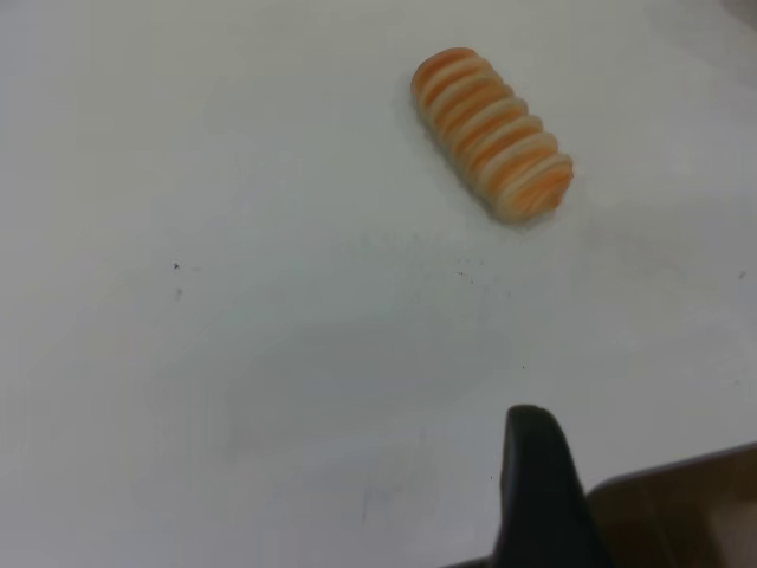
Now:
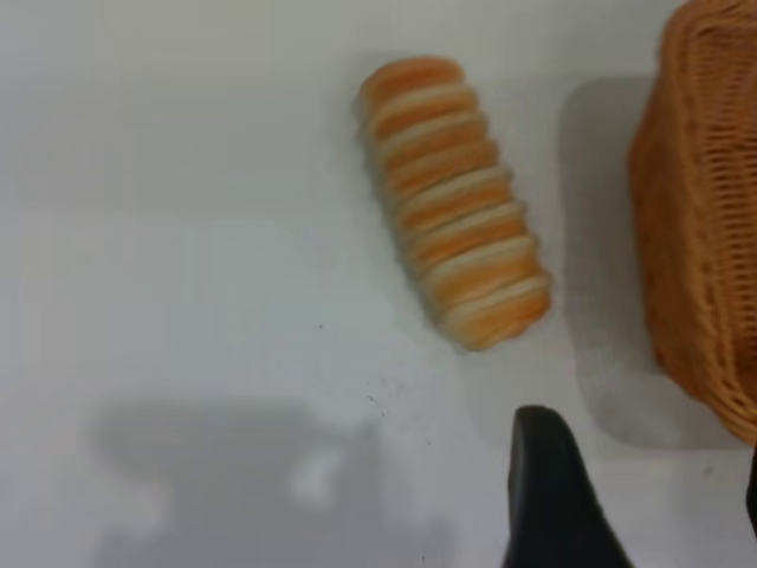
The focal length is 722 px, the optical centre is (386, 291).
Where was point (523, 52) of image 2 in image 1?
[522, 48]
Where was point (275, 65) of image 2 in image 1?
[355, 94]
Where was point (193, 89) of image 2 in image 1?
[307, 117]
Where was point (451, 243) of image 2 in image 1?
[489, 149]
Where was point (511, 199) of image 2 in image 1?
[527, 114]
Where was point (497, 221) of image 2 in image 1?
[518, 129]
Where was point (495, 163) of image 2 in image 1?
[510, 96]
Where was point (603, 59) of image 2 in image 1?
[582, 39]
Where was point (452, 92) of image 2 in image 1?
[469, 63]
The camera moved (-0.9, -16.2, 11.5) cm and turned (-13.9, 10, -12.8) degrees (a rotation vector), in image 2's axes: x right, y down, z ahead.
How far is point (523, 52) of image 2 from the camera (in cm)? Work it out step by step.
Same point in image 1: (522, 48)
Lens distortion: small
Without the rotation = (522, 48) rotated by (13.9, -10, 12.8) degrees = (478, -131)
Shift in y = -131 - 52 = -183 px
Pixels from centre = -131 - 291 = -422 px
Depth = (focal length * move down - pixels from centre * move ahead) / shift = (722 * (-16.2) - (-422) * 11.5) / (-183) = (-11696.4 - (-4853)) / (-183) = -6843.4 / (-183) = 37.4 cm
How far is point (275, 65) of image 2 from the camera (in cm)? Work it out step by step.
Same point in image 1: (355, 94)
Lens distortion: small
Without the rotation = (355, 94) rotated by (13.9, -10, 12.8) degrees = (289, -134)
Shift in y = -134 - 65 = -199 px
Pixels from centre = -134 - 291 = -425 px
Depth = (focal length * move down - pixels from centre * move ahead) / shift = (722 * (-16.2) - (-425) * 11.5) / (-199) = (-11696.4 - (-4887.5)) / (-199) = -6808.9 / (-199) = 34.2 cm
